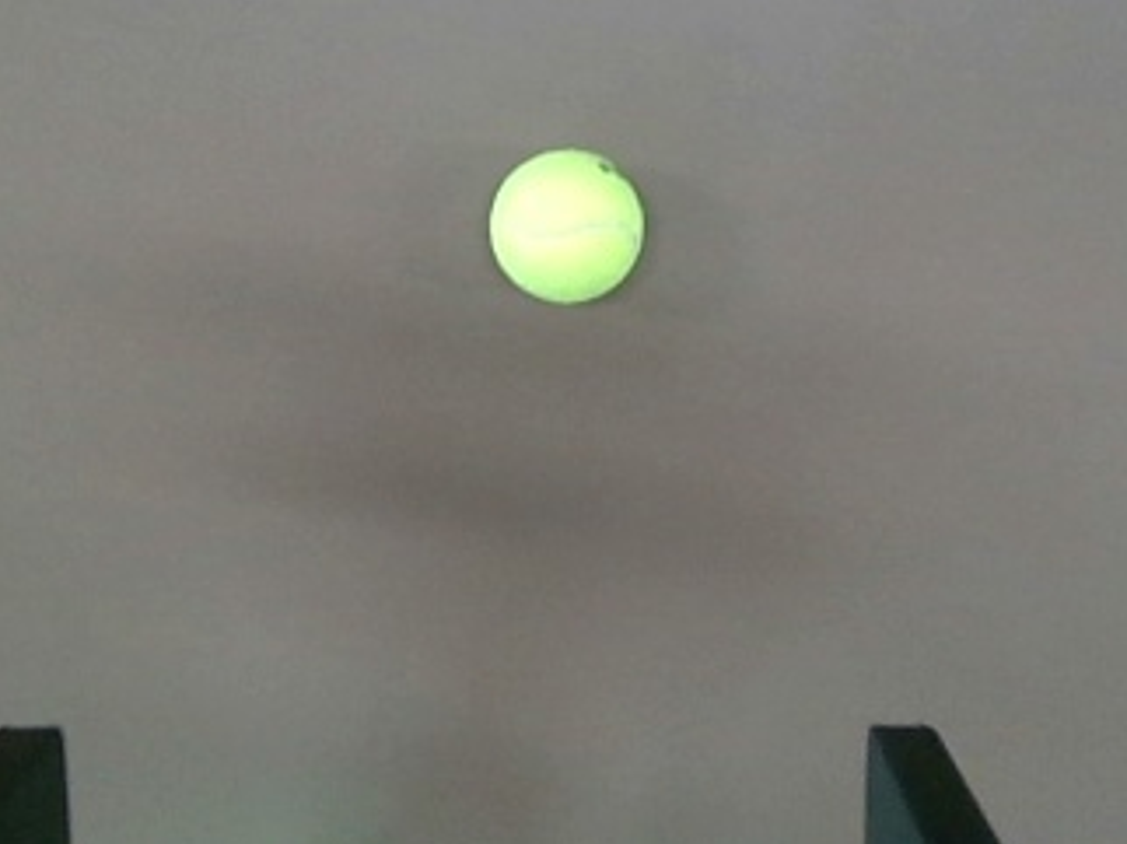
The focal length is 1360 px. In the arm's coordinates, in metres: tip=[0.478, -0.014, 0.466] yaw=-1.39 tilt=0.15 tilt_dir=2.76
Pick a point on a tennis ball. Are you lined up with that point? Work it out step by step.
Tennis ball: at (565, 211)
Going straight down, the gripper lands at: (612, 164)
Offset right in the picture: about -0.019 m
Offset up in the picture: about -0.016 m
Picture right, in the arm's axes = (cos(yaw), sin(yaw)) = (cos(-1.39), sin(-1.39)) = (0.180, -0.984)
Picture up, in the arm's axes = (-sin(yaw), cos(yaw)) = (0.984, 0.180)
Move = offset right * picture right + offset up * picture up = -0.019 * (0.180, -0.984) + (-0.016) * (0.984, 0.180) = (-0.019, 0.016) m
Goal = tip + move = (0.478, -0.014) + (-0.019, 0.016) = (0.459, 0.002) m
Length of the move = sqrt((-0.019)^2 + 0.016^2) = 0.025 m
Lined up (within 0.02 m)? 0.025 >= 0.02, so no
